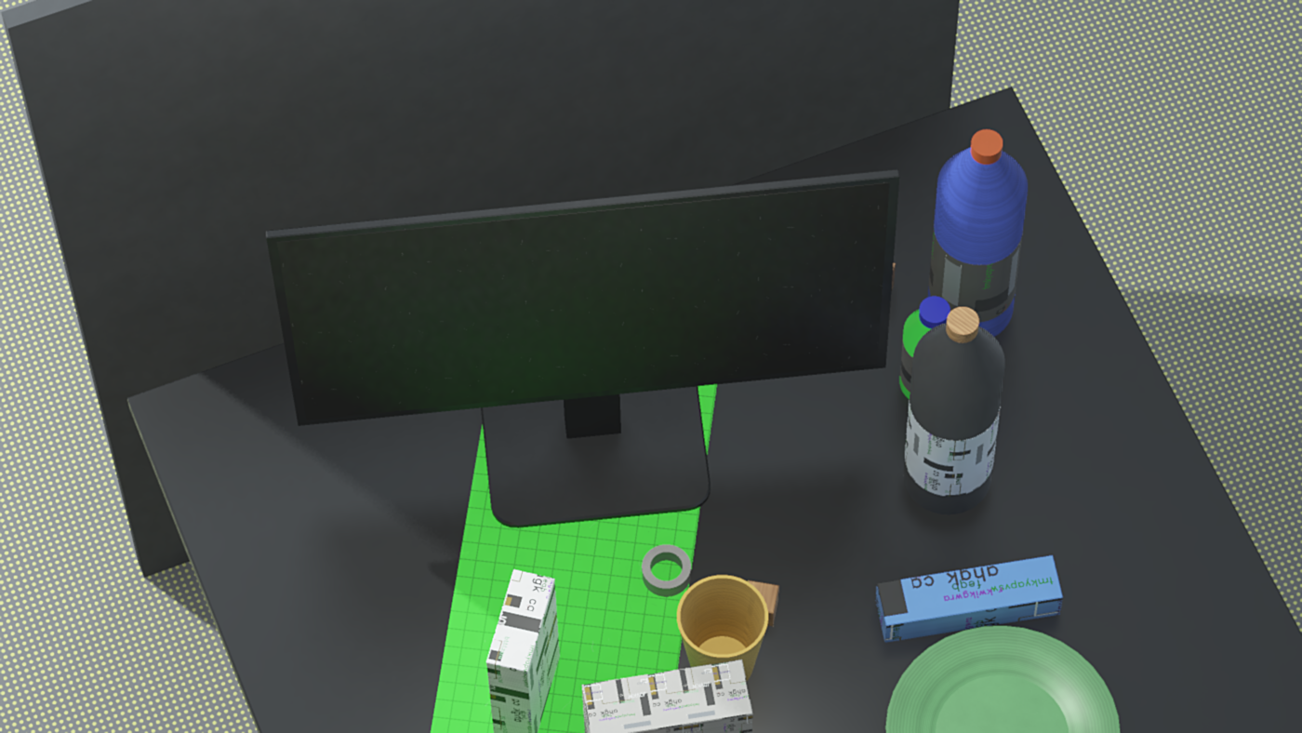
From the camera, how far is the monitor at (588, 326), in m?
4.22 m
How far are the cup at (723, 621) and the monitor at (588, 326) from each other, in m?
0.33 m
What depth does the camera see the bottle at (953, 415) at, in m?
4.22 m
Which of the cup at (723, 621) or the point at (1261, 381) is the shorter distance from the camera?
the cup at (723, 621)
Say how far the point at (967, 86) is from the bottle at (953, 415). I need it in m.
1.30 m
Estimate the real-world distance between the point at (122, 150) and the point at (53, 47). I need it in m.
0.21 m
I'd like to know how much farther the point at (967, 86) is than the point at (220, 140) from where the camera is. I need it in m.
1.02 m
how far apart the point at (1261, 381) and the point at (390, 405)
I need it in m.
1.35 m
